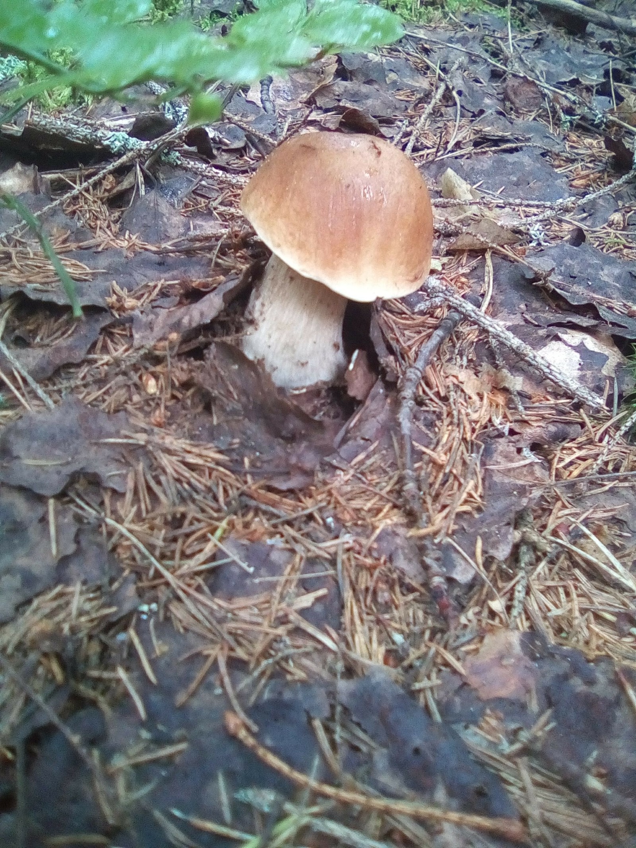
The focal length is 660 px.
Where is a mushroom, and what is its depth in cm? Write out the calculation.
Pixel: (330, 247)
Edges: (279, 384), (371, 137)
Apparent span = √((371 - 279)² + (384 - 137)²) = 264 px
Physical span ≈ 8.9 cm
Distance from the camera = focal length × physical span / apparent span = 660 × 8.9 / 264 = 22.2 cm
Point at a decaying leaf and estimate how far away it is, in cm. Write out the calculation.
Pixel: (419, 748)
Edges: (342, 682), (516, 816)
Apparent span = √((516 - 342)² + (816 - 682)²) = 220 px
Physical span ≈ 5.9 cm
Distance from the camera = focal length × physical span / apparent span = 660 × 5.9 / 220 = 17.7 cm
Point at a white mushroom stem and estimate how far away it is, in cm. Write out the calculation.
Pixel: (294, 328)
Edges: (272, 253), (315, 383)
Apparent span = √((315 - 272)² + (383 - 253)²) = 137 px
Physical span ≈ 5.3 cm
Distance from the camera = focal length × physical span / apparent span = 660 × 5.3 / 137 = 25.5 cm
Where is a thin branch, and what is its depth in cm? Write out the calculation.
Pixel: (375, 803)
Edges: (230, 734), (522, 841)
Apparent span = √((522 - 230)² + (841 - 734)²) = 311 px
Physical span ≈ 7.9 cm
Distance from the camera = focal length × physical span / apparent span = 660 × 7.9 / 311 = 16.8 cm
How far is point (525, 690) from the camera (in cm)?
19.6
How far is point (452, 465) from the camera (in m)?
0.247
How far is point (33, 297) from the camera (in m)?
0.243
